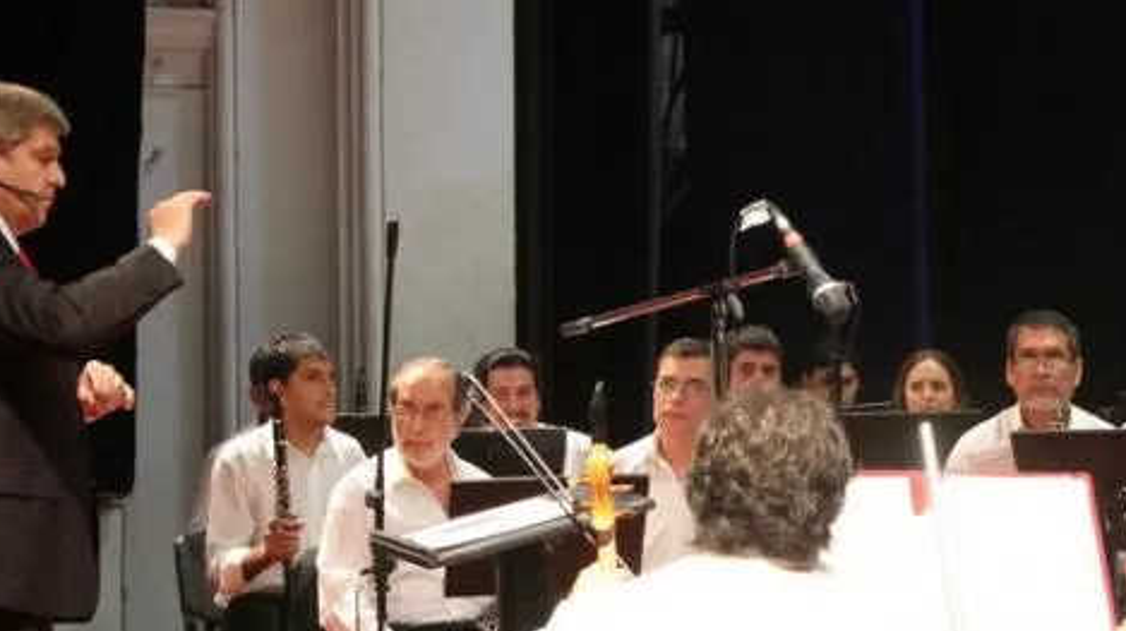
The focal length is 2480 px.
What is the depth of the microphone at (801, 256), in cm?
587.1
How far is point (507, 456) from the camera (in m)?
6.902
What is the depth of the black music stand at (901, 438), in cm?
675.0
